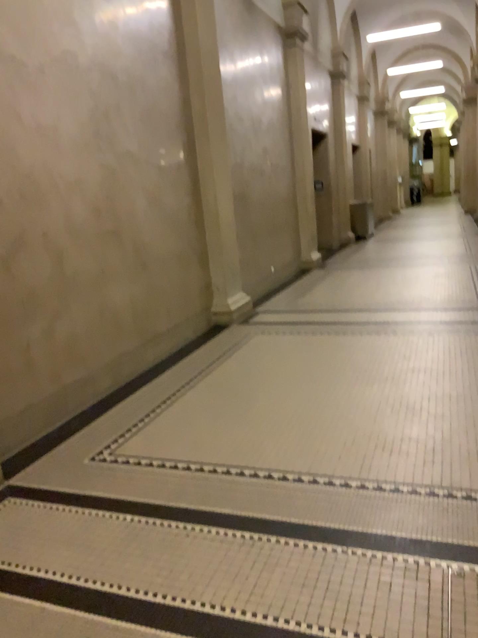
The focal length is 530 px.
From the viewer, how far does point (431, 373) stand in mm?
3811

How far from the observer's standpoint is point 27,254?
356 centimetres

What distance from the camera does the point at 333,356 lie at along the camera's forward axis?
443 centimetres

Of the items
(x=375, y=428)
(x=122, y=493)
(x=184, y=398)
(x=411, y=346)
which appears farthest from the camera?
(x=411, y=346)

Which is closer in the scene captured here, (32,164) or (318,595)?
(318,595)

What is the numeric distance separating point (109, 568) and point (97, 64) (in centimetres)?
376

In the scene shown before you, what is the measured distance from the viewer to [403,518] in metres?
2.27

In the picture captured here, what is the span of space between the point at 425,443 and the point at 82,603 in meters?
1.84

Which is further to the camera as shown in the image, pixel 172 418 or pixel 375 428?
pixel 172 418

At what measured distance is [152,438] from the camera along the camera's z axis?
3.25 m

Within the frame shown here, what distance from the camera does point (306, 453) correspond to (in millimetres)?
2881

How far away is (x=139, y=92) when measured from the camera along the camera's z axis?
194 inches

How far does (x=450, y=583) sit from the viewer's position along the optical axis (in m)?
1.88

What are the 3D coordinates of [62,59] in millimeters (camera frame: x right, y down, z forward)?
(-1281, -1837, 3895)

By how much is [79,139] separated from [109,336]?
62.2 inches

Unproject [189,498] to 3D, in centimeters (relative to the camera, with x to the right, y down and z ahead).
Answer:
(-24, 90, 258)

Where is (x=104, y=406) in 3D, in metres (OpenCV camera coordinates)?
(-0.96, 0.68, 3.85)

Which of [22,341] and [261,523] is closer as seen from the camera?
[261,523]

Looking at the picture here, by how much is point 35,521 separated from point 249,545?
106 centimetres

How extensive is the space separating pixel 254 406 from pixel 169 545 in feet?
4.68

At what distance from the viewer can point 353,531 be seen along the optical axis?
7.28 ft

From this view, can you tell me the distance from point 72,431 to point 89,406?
42cm

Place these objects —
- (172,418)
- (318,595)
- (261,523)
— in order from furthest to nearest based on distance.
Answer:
(172,418) > (261,523) > (318,595)
